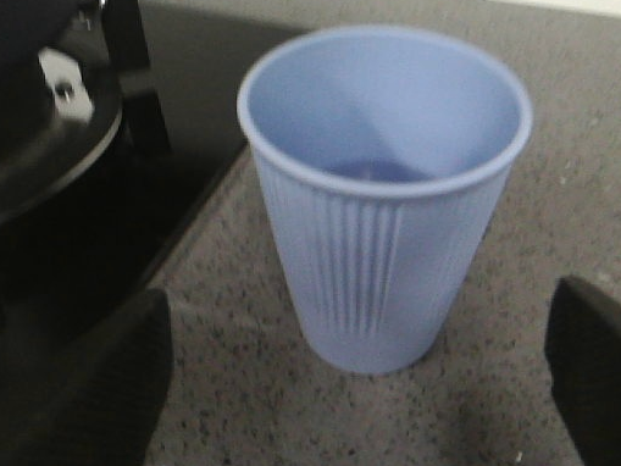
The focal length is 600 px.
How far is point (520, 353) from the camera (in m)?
0.23
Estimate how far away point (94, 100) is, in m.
0.32
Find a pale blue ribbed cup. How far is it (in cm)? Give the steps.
Location: (388, 133)
Edge pixels: (295, 307), (421, 31)
Size in the image = sqrt((421 - 295)^2 + (307 - 31)^2) = 303 px
Actual size ≈ 10.4 cm
Distance from the camera = focal length * actual size / size in the image = 600 * 10.4 / 303 = 20.6 cm
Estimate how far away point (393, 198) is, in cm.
14.3
